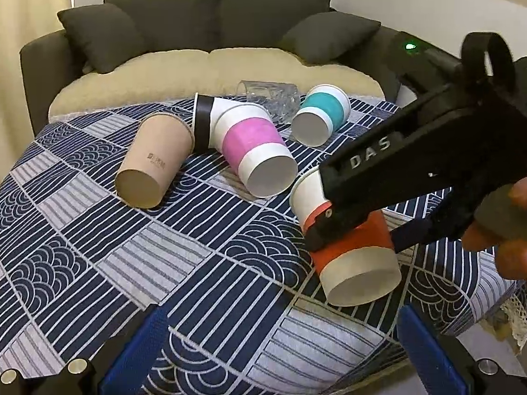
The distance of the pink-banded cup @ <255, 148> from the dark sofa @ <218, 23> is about 116.8 cm.
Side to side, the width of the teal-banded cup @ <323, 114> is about 6.3 cm.
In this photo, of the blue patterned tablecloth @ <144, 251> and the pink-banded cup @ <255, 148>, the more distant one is the pink-banded cup.
